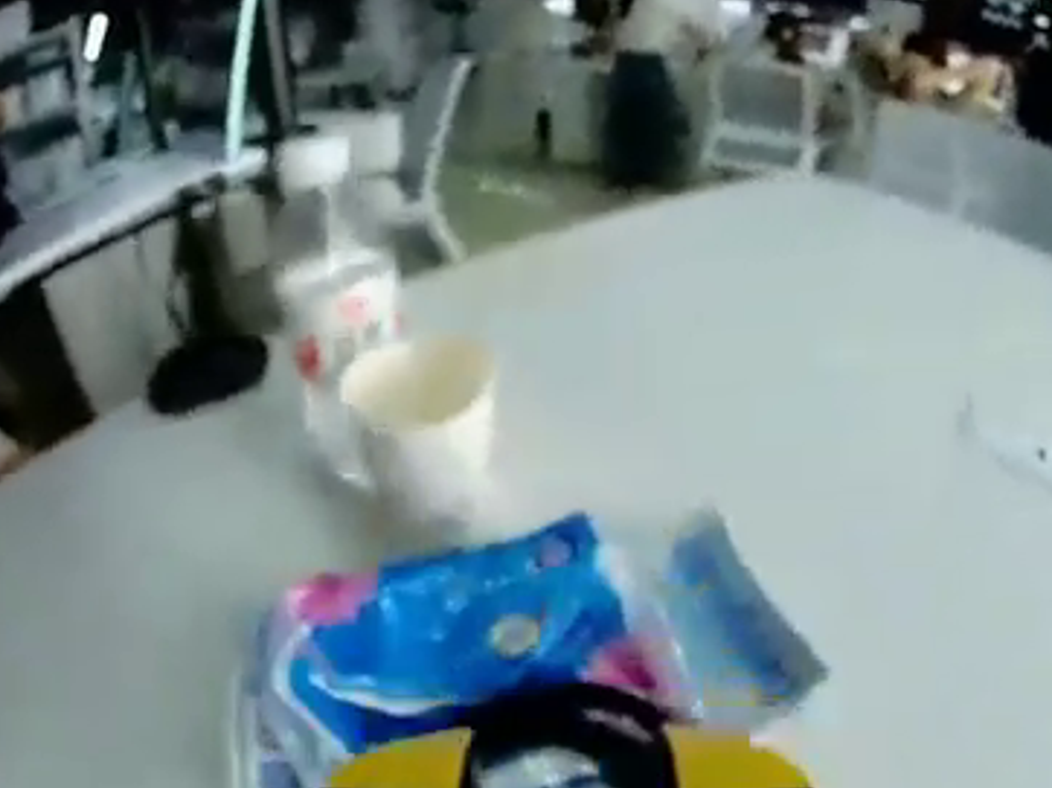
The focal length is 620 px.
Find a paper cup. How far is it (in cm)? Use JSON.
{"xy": [417, 394], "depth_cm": 26.9}
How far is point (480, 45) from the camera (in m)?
3.608
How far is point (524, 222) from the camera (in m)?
3.007
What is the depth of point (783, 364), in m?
0.393
